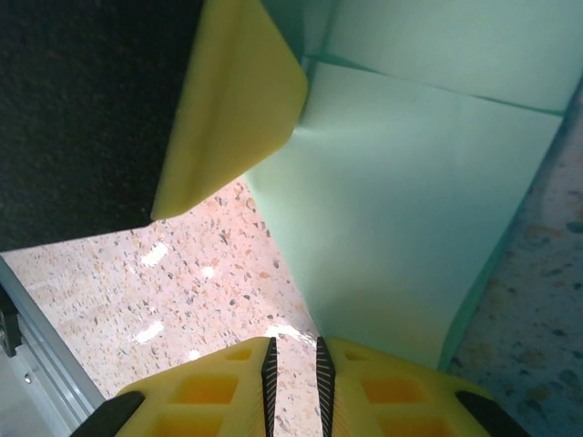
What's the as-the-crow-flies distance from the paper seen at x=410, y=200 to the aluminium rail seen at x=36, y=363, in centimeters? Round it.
37
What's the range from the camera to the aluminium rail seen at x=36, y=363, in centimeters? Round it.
31
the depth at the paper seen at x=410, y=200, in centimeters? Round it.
7
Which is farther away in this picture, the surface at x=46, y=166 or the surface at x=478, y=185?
surface at x=478, y=185
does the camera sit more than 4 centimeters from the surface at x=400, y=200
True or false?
true
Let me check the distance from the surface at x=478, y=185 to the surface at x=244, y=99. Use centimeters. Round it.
4
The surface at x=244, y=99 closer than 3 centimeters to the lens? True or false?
false
